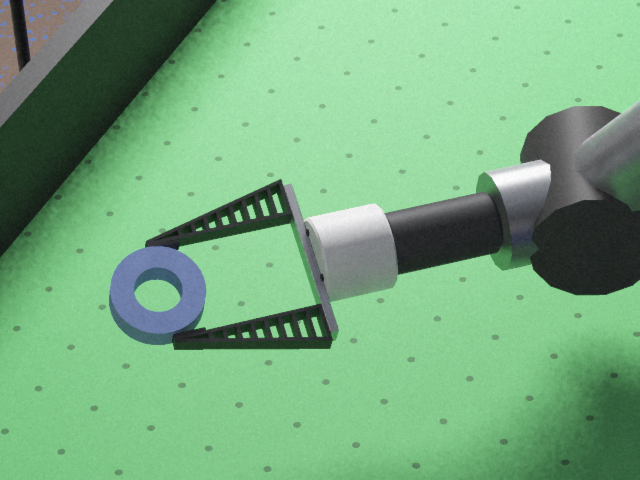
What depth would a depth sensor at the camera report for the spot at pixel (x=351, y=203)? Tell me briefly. Somewhere near 1.90 m.
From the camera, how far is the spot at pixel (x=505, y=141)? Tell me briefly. I'd estimate 1.95 m.
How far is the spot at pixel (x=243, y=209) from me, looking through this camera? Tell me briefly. 1.69 m from the camera.
